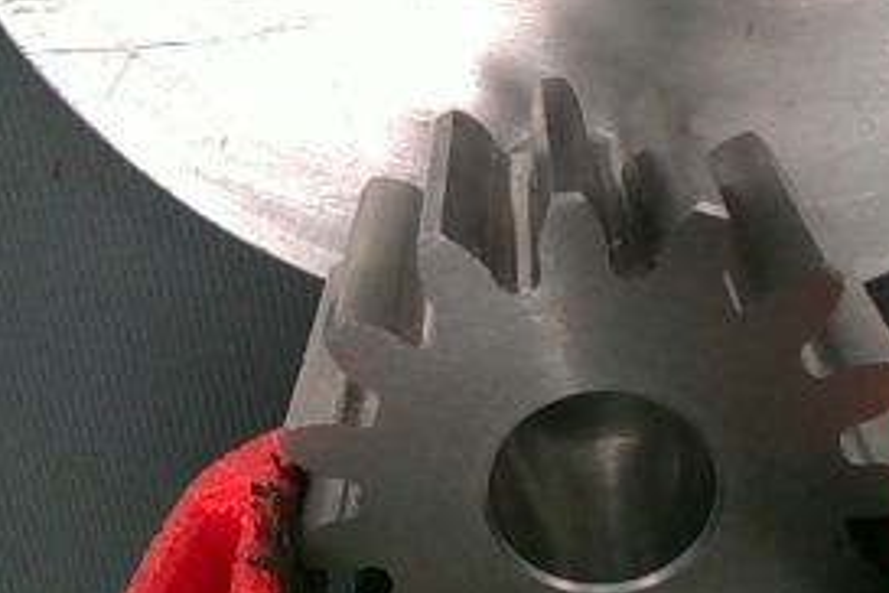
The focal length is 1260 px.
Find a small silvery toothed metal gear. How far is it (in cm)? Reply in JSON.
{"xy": [561, 539], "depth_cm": 8.6}
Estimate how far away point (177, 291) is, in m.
0.140
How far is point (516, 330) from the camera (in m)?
0.079
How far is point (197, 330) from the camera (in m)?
0.141
